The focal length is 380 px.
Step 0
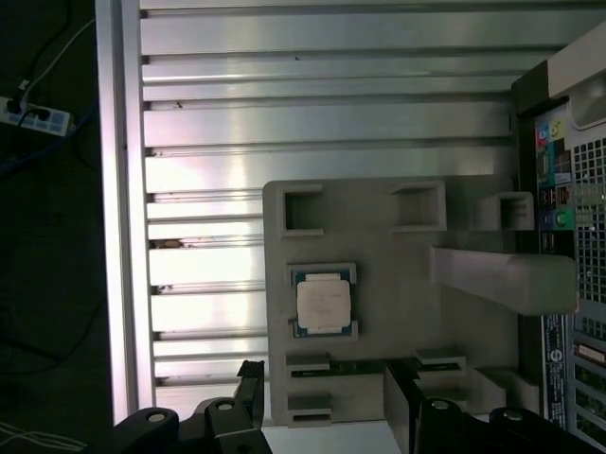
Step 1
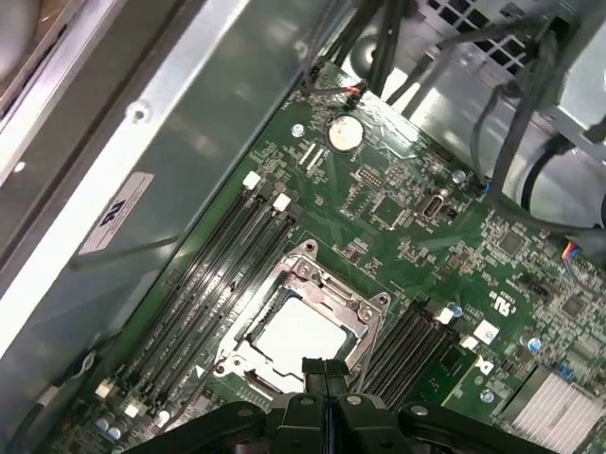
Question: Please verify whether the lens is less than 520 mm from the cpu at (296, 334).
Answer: Yes

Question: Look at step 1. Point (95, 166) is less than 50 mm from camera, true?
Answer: No

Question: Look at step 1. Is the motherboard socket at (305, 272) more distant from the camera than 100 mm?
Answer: Yes

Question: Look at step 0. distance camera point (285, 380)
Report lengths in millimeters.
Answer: 316

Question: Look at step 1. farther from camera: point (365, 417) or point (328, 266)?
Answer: point (328, 266)

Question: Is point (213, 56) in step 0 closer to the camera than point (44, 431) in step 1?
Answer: No

